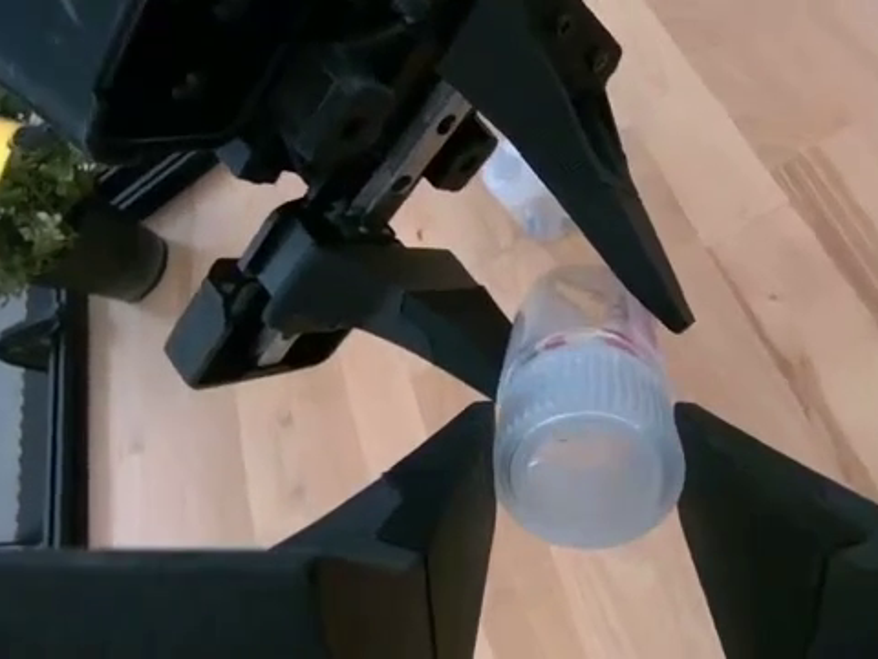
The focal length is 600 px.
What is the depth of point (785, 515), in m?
0.067
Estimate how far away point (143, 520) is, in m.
0.425
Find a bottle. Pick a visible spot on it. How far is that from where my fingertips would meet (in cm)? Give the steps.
Where the fingertips would meet: pixel (583, 439), depth ≈ 11.0 cm
Bottle: pixel (589, 464), depth ≈ 9.3 cm
Forward = object depth - fingertip depth = 9.3 - 11.0 = -1.7 cm
Right of the fingertips ≈ 0.0 cm
Down from the fingertips ≈ 0.1 cm
Straight-line distance = sqrt(forward^2 + right^2 + down^2) = sqrt((-1.7)^2 + 0.0^2 + 0.1^2) = 1.7 cm
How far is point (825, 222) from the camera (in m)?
0.291
